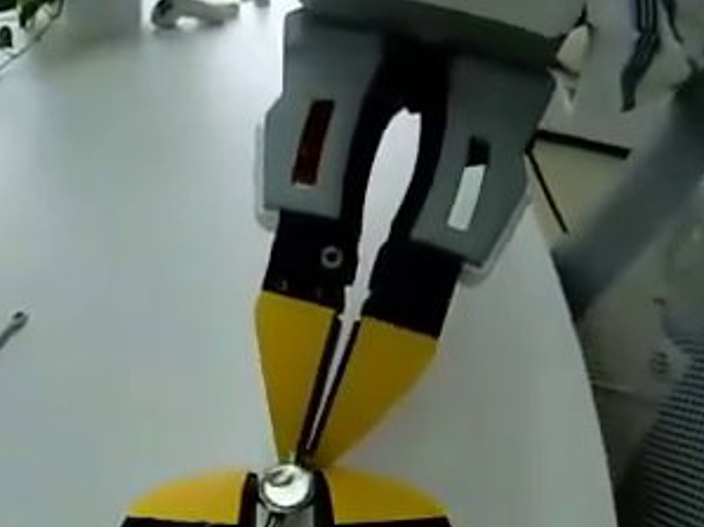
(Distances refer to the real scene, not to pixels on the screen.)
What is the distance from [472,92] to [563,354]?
0.535 feet

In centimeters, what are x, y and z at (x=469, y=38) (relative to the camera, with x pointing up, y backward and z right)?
(6.1, -12.4, 3.4)

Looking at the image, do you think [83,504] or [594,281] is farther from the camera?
[594,281]

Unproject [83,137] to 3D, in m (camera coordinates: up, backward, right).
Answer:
(0.113, -0.385, -0.235)

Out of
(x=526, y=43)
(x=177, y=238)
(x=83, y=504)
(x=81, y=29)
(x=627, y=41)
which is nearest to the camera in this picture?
(x=526, y=43)

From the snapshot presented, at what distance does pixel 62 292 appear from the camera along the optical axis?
238mm

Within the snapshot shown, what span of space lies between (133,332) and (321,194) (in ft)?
0.48

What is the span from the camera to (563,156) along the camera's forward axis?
2.21 metres

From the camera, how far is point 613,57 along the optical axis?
191 millimetres

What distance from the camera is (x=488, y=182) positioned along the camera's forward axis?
13.1 cm

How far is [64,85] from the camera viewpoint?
492 mm

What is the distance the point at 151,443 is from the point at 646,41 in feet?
0.91

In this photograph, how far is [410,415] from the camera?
0.682 feet

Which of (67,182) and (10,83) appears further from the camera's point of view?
(10,83)

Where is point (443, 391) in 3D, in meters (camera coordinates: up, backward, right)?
(-0.058, -0.219, 0.043)

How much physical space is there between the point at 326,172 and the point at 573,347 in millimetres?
184

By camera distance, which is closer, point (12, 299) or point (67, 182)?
point (12, 299)

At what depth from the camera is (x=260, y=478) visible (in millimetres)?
117

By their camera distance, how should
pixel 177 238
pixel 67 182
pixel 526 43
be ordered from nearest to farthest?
1. pixel 526 43
2. pixel 177 238
3. pixel 67 182

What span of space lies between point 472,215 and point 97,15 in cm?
77.8

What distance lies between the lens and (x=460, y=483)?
18.3cm

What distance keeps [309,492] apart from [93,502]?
10.1 cm

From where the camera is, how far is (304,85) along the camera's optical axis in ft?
0.44
